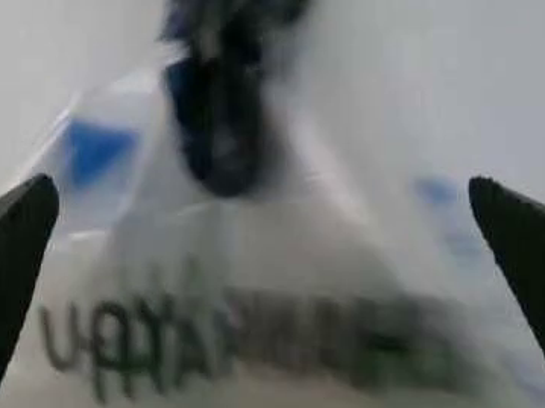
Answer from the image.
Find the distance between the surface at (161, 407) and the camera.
10.8 in.
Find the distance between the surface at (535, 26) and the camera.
10.1 in.
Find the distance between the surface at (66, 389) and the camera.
10.8 in.
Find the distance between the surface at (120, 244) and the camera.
10.5 in.
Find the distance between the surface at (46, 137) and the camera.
12.0 in.
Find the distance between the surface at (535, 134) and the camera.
10.4 in.
